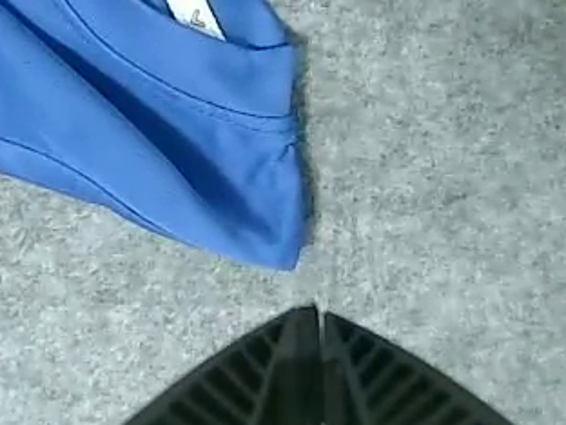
> What depth would a depth sensor at the camera report for the blue shirt at <66, 46>?
Options: 24.2 centimetres | 44.8 centimetres
24.2 centimetres
> Would the surface at <89, 13> be farther from the viewpoint than the surface at <412, 391>?
Options: Yes | No
Yes
> Along the viewing direction, how far away is the surface at <180, 57>?
Options: 10.2 centimetres | 23.3 centimetres | 15.4 centimetres
23.3 centimetres
